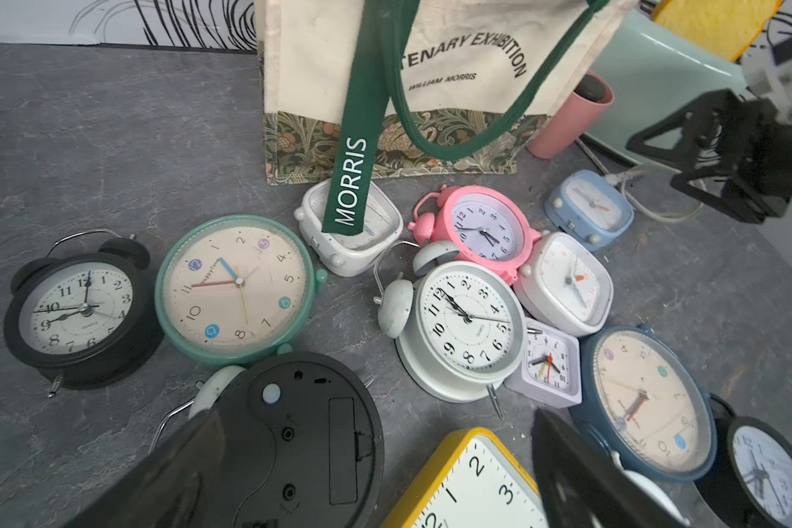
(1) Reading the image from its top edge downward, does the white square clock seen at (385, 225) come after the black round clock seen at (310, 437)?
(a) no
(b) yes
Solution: (a) no
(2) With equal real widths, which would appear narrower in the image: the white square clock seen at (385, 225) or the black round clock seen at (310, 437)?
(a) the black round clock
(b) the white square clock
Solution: (b) the white square clock
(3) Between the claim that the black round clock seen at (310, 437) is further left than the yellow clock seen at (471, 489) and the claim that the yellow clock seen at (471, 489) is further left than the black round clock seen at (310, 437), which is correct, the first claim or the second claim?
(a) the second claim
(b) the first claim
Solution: (b) the first claim
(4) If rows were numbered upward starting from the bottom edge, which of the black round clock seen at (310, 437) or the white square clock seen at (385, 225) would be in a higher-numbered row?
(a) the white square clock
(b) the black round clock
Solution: (a) the white square clock
